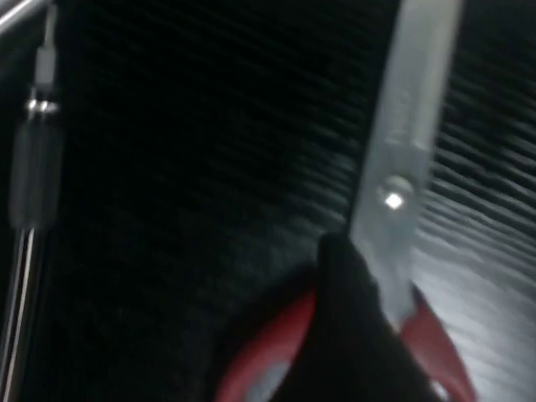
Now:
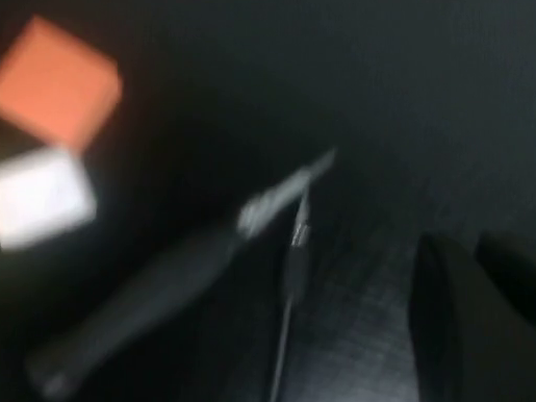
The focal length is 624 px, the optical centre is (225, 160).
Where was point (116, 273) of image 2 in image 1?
out of view
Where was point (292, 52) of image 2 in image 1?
out of view
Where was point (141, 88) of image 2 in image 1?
out of view
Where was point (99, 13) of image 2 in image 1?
out of view
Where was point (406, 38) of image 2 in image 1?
out of view
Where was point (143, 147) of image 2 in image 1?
out of view
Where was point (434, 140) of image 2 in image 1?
out of view
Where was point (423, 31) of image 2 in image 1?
out of view
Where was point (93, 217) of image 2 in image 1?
out of view
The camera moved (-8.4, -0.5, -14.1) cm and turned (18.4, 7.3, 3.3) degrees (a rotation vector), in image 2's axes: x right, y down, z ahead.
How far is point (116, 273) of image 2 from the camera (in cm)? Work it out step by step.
Match in image 1: out of view, so can't triangulate
Depth ≈ 24.2 cm
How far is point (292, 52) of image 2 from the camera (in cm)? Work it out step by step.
Match in image 1: out of view, so can't triangulate
Depth ≈ 26.3 cm
